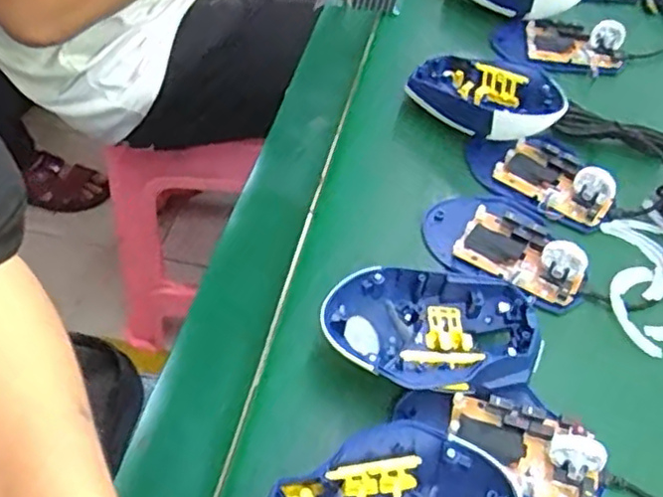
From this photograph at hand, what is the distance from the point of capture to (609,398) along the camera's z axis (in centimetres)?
40.7

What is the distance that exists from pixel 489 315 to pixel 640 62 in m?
0.322

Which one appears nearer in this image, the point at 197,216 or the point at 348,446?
the point at 348,446

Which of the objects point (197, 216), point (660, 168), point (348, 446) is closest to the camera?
point (348, 446)

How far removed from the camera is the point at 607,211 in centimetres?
45.6

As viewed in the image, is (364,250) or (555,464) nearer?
(555,464)

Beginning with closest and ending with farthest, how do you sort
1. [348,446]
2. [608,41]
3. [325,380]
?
[348,446] → [325,380] → [608,41]

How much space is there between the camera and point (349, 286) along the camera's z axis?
0.378 metres

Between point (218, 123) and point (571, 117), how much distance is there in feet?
1.459

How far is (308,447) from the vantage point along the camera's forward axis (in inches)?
14.43

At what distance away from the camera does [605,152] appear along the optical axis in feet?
1.642

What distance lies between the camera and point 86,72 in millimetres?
740

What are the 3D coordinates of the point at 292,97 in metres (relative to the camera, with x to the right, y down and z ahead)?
(-0.030, -0.116, 0.513)

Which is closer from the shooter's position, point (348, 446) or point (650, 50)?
point (348, 446)

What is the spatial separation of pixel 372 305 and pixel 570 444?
128mm

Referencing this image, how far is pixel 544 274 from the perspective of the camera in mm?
415

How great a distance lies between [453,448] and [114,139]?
0.652 meters

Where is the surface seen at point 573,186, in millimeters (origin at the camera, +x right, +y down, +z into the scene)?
(166, -43, 457)

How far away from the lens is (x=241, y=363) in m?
0.420

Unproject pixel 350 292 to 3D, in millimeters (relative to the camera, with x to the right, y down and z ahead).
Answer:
(11, 25, 378)

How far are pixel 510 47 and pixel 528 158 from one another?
0.144 meters

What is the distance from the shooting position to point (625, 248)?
1.449 feet

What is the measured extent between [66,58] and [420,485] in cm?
60.2
